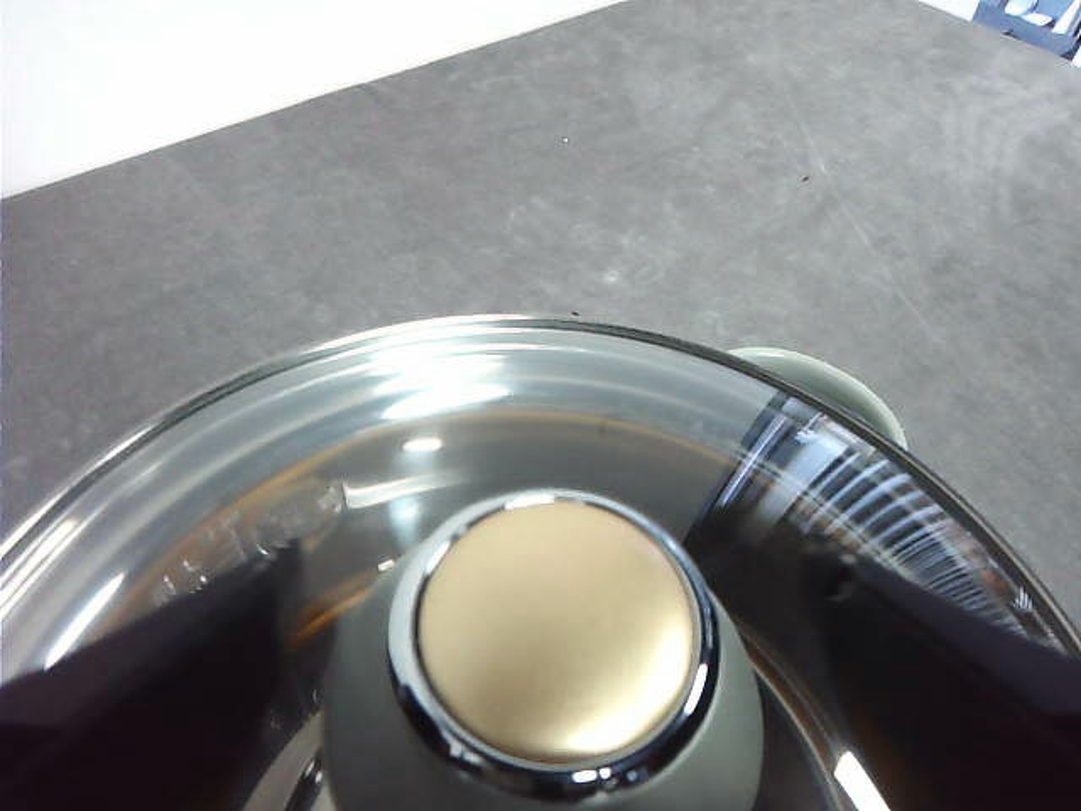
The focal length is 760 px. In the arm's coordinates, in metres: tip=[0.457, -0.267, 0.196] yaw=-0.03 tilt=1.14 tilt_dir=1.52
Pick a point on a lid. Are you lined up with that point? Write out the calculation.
Lid: at (509, 509)
Going straight down, the gripper lands at: (552, 561)
Error right in the image: about -0.007 m
Error up in the image: about -0.001 m
Image right, in the arm's axes = (cos(yaw), sin(yaw)) = (cos(-0.03), sin(-0.03)) = (1.000, -0.030)
Image up, in the arm's axes = (-sin(yaw), cos(yaw)) = (0.030, 1.000)
Move = error right * image right + error up * image up = -0.007 * (1.000, -0.030) + (-0.001) * (0.030, 1.000) = (-0.007, -0.001) m
Goal = tip + move = (0.457, -0.267) + (-0.007, -0.001) = (0.450, -0.268) m
Distance to move = sqrt((-0.007)^2 + (-0.001)^2) = 0.007 m
Lined up (within 0.02 m)? 0.007 < 0.02, so yes
